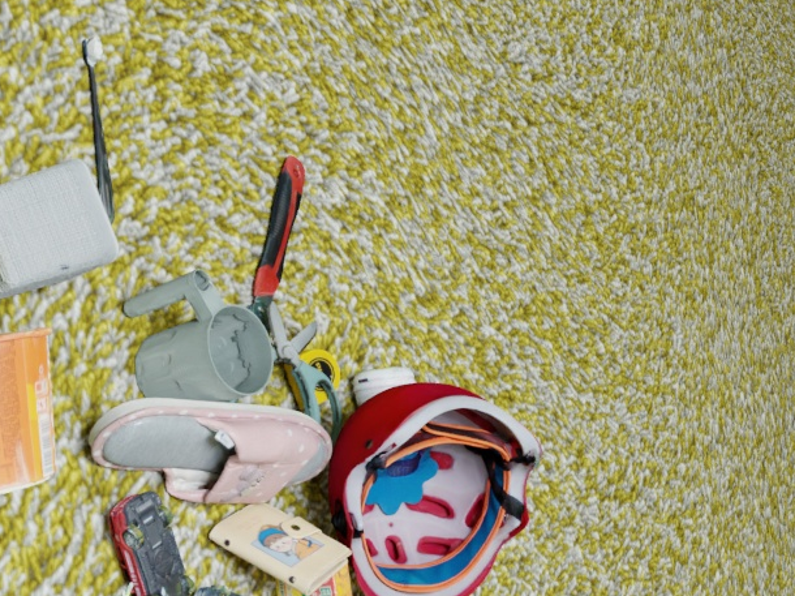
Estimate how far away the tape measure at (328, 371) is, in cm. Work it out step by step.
Opposite edges: (305, 349), (324, 400)
Actual span across the line of sight ≈ 5.7 cm
Span in the image = √((324 − 305)² + (400 − 349)²) = 54 px
Focal length ≈ 1200 px
Depth = focal length × actual span ÷ span in the image = 1200 × 5.7 ÷ 54 = 126.7 cm
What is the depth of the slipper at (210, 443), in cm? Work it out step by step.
Opposite edges: (88, 440), (330, 457)
Actual span across the line of sight ≈ 22.2 cm
Span in the image = √((330 − 88)² + (457 − 440)²) = 243 px
Depth = focal length × actual span ÷ span in the image = 1200 × 22.2 ÷ 243 = 109.6 cm
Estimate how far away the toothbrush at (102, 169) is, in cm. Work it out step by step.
Opposite edges: (94, 37), (108, 217)
Actual span across the line of sight ≈ 16.8 cm
Span in the image = √((108 − 94)² + (217 − 37)²) = 181 px
Depth = focal length × actual span ÷ span in the image = 1200 × 16.8 ÷ 181 = 111.4 cm
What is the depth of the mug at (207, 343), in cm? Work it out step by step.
Opposite edges: (136, 355), (275, 355)
Actual span across the line of sight ≈ 12.7 cm
Span in the image = 275 − 136 = 139 px
Depth = focal length × actual span ÷ span in the image = 1200 × 12.7 ÷ 139 = 109.6 cm
